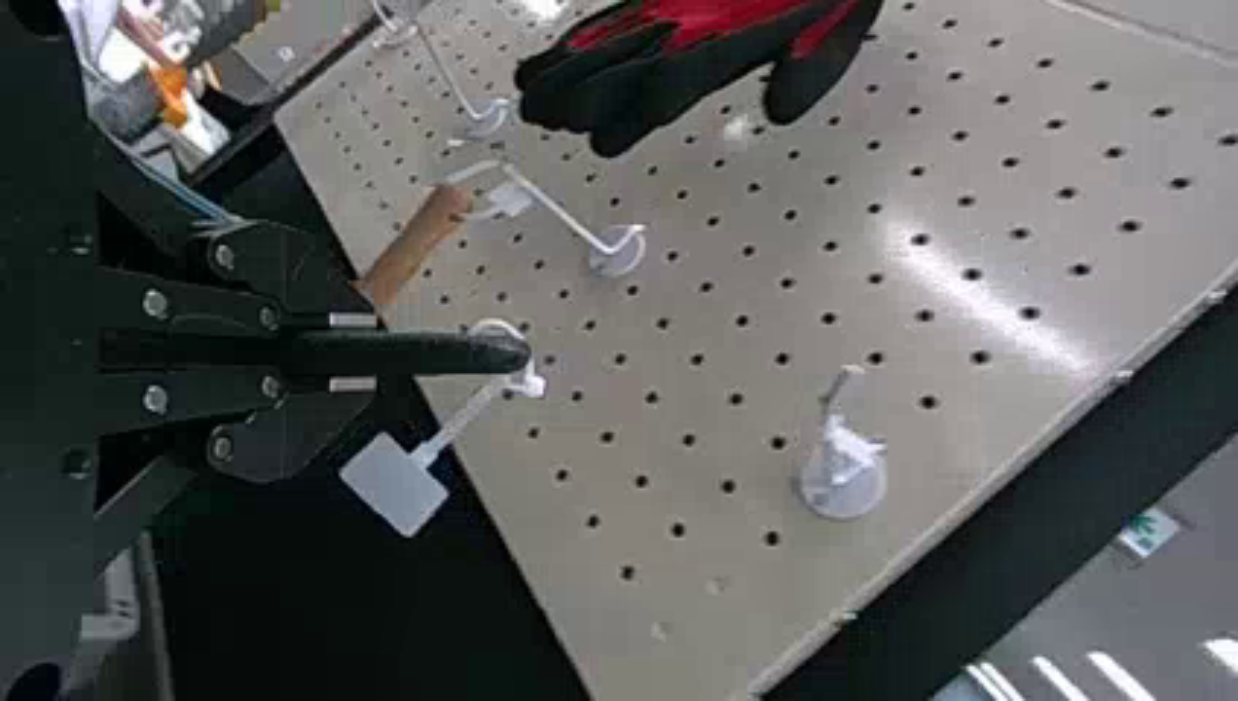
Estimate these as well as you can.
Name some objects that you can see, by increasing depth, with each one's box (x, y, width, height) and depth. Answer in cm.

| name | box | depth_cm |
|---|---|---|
| white hook | [800, 365, 88, 155] | 25.0 |
| black and red glove | [517, 0, 365, 158] | 26.4 |
| brown wooden handle | [356, 184, 117, 129] | 28.6 |
| beige pegboard | [280, 0, 958, 701] | 29.3 |
| white plastic tag | [488, 181, 46, 38] | 30.2 |
| white hook | [447, 161, 201, 116] | 35.1 |
| white hook | [371, 0, 140, 146] | 44.5 |

